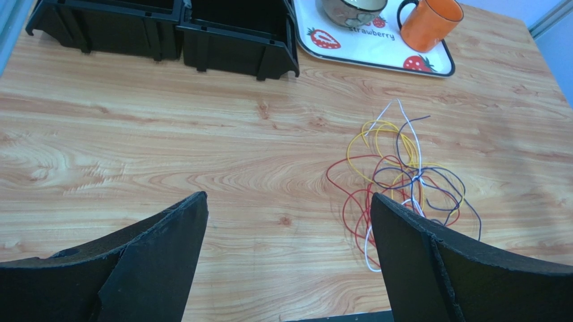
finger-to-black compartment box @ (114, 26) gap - 0.35 meters
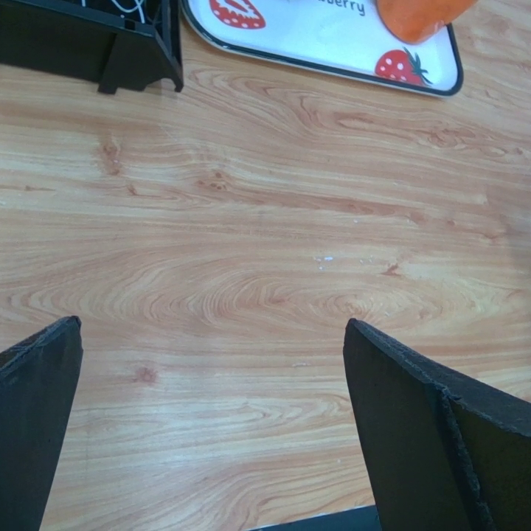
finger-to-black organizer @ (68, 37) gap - 0.27 meters
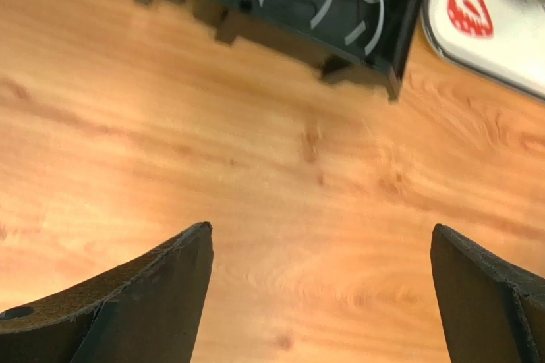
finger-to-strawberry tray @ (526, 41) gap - 0.40 meters
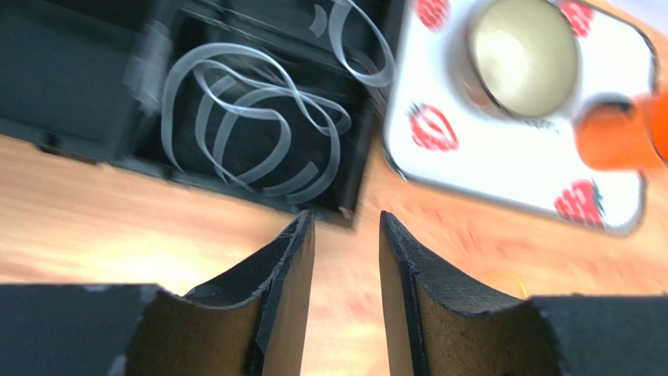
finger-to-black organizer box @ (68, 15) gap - 0.30 meters
